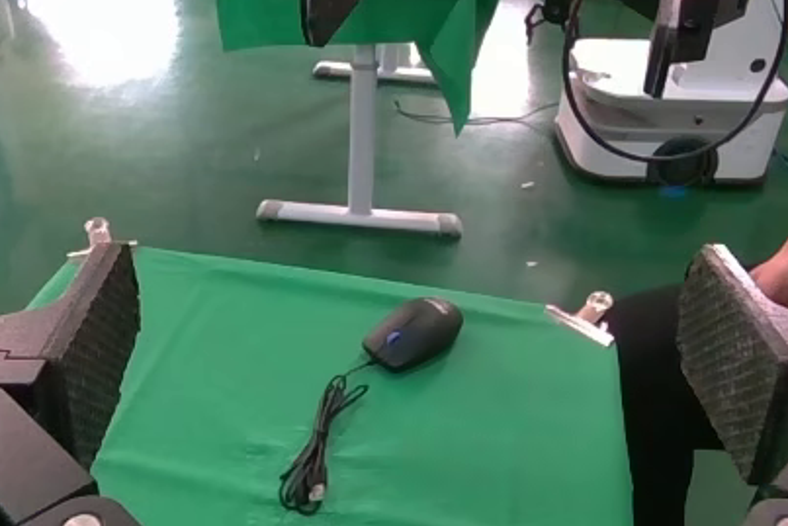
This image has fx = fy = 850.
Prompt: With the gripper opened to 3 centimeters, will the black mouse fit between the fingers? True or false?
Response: False.

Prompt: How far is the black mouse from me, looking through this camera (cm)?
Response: 82.4 centimeters.

